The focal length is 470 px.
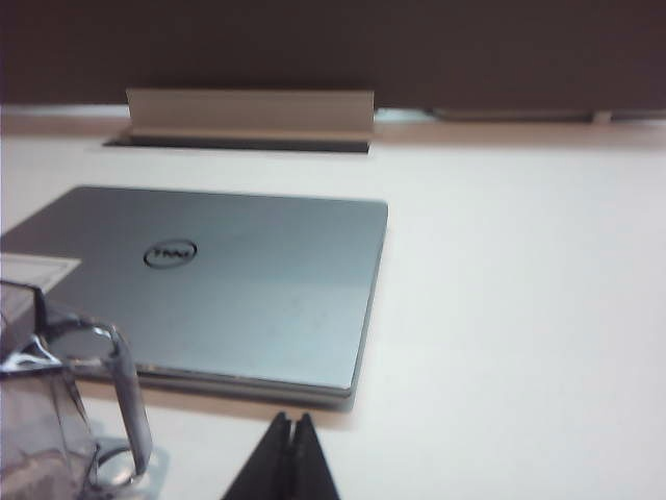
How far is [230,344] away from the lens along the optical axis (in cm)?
28.4

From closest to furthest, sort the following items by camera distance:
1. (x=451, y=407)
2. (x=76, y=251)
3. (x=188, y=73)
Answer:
(x=451, y=407)
(x=76, y=251)
(x=188, y=73)

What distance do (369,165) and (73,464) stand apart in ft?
1.457

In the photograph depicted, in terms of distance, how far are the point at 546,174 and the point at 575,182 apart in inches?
1.30

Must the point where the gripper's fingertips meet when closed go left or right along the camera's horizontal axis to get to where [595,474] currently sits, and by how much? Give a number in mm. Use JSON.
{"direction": "right", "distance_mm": 133}

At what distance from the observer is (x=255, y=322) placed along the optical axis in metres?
0.300

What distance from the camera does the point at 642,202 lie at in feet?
1.531

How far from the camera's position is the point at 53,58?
722 mm

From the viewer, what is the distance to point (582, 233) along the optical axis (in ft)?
1.382

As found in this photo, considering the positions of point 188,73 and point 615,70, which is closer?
point 615,70

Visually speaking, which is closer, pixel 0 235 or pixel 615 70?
pixel 0 235

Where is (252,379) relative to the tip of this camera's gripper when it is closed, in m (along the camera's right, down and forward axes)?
(-0.039, 0.035, 0.166)

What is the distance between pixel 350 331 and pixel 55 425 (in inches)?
6.20

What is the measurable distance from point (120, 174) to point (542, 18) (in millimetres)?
557

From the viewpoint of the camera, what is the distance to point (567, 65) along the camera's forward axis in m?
0.627

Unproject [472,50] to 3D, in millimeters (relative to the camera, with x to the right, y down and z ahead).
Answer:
(178, -263, 631)

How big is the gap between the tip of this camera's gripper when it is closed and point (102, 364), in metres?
0.117

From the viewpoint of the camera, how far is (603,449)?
0.241 m

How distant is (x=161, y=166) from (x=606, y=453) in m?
0.539

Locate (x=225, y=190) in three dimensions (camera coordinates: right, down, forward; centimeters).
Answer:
(-12.5, -6.4, 52.2)

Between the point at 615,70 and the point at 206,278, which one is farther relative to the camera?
the point at 615,70

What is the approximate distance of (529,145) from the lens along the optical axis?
2.012ft

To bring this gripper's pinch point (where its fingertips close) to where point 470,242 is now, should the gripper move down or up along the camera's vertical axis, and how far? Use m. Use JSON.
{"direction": "up", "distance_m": 0.043}

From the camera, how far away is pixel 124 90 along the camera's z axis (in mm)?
734

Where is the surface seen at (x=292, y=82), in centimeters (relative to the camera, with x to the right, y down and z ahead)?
(-6.7, -24.0, 68.8)

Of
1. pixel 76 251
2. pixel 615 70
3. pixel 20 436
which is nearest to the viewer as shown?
pixel 20 436

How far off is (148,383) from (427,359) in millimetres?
169
